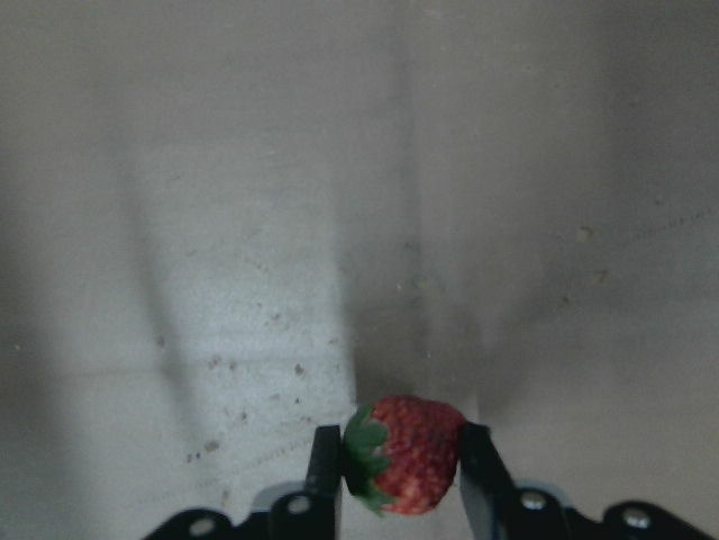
Figure out the three-component gripper-frame offset to the strawberry. Left by 0.1 cm, up by 1.2 cm and back by 1.3 cm
